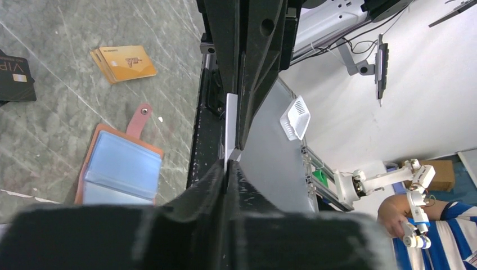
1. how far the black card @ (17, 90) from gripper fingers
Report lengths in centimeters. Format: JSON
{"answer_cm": 26.7}
